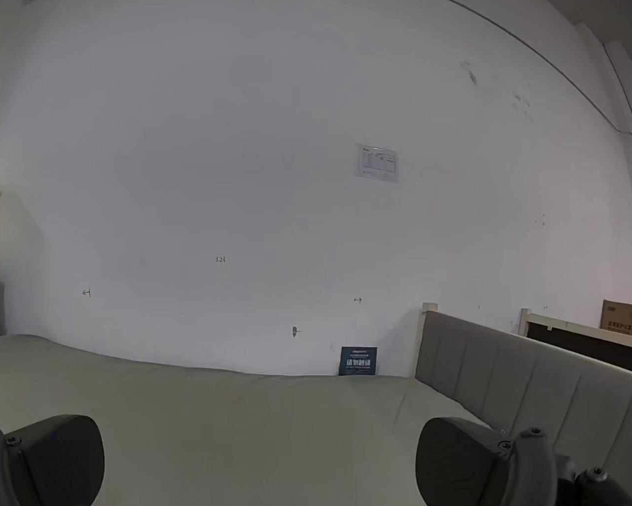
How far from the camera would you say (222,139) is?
115.0 cm

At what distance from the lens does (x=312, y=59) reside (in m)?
1.260

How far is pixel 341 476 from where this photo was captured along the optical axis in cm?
49.4

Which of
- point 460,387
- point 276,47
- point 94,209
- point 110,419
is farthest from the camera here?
point 276,47

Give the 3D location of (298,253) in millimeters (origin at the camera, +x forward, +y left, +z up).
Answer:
(1203, 75, -3)

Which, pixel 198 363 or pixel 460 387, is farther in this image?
pixel 198 363

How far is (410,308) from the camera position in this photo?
51.54 inches

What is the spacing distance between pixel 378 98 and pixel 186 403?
1.585m

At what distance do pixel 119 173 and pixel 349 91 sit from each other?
1.175 metres

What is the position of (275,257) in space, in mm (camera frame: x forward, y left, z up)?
(1181, 169, -19)

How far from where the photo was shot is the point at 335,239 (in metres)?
1.241

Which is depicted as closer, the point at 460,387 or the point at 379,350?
the point at 460,387

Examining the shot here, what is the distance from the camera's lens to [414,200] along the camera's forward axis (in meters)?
1.339

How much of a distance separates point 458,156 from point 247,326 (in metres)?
1.417

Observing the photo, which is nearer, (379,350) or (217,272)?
(217,272)

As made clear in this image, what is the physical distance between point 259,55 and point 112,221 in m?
1.087

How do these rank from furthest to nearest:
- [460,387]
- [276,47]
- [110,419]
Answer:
[276,47] → [460,387] → [110,419]

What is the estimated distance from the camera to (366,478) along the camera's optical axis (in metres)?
0.489

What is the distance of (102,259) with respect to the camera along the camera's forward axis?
1007 millimetres

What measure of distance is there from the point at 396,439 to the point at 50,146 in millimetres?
1946

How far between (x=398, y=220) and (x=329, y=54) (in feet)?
3.090

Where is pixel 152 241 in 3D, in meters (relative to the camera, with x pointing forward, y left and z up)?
(1.066, 0.691, 0.063)

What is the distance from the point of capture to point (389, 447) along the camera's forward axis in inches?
24.30
